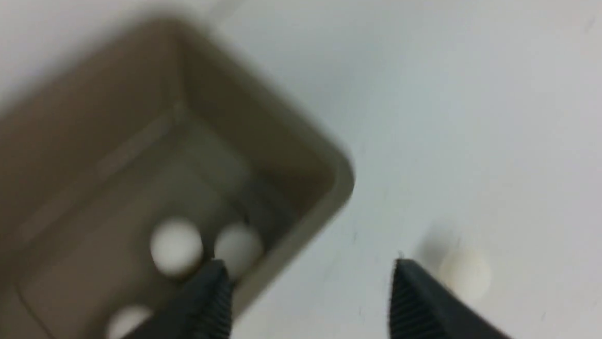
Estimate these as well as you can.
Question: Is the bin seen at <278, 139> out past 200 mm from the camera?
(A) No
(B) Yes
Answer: (B)

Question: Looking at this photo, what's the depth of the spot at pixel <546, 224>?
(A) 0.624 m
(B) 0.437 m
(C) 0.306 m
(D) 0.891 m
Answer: (B)

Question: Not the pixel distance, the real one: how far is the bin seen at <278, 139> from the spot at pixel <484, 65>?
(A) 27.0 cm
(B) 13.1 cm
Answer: (A)

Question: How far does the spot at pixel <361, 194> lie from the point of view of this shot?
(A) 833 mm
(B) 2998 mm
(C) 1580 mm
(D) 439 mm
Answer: (D)

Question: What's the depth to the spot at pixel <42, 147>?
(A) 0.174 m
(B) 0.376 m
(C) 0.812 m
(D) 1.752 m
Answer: (B)

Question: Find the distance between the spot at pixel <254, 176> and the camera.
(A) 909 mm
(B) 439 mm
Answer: (B)

